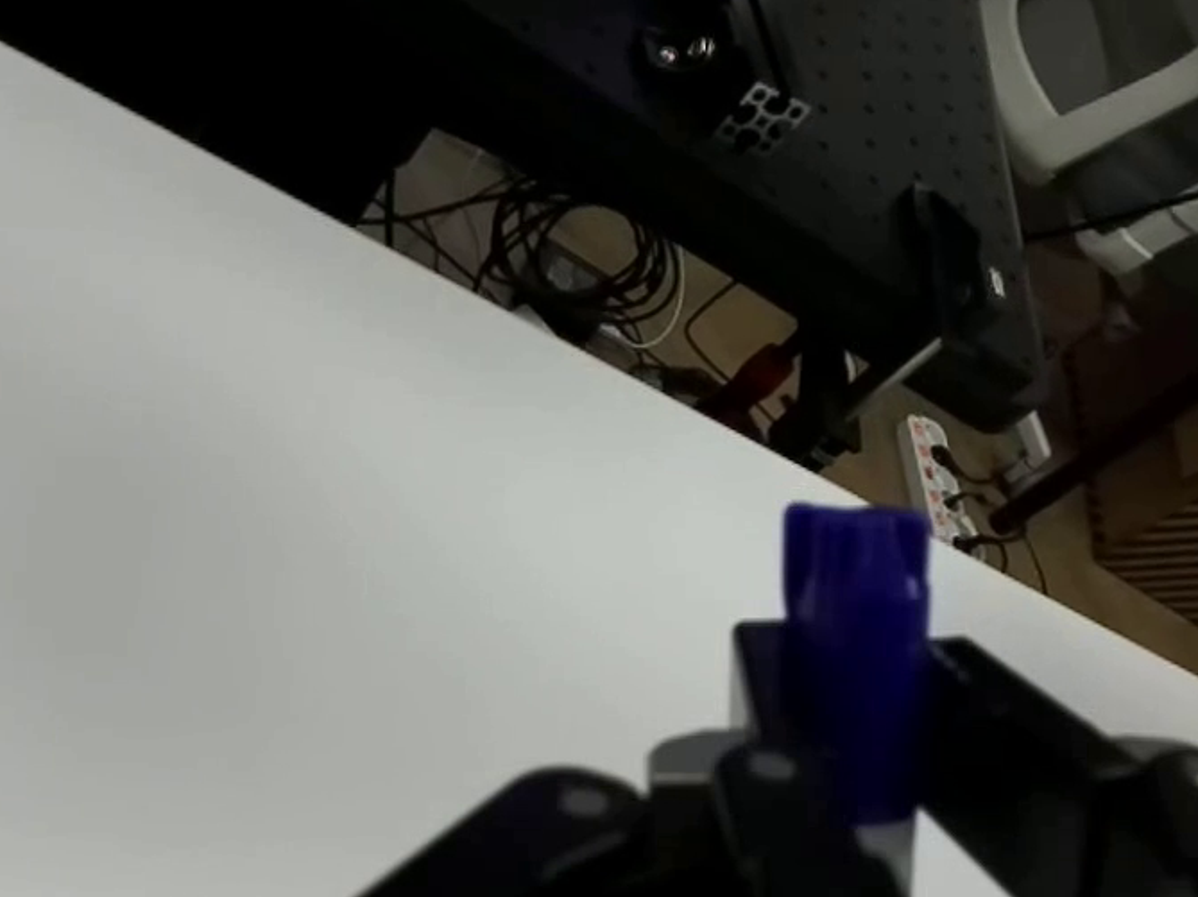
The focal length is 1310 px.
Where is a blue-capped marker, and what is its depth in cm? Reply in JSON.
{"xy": [855, 545], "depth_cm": 16.1}
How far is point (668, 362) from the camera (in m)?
1.73
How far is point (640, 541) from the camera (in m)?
0.47
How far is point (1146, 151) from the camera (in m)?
1.81
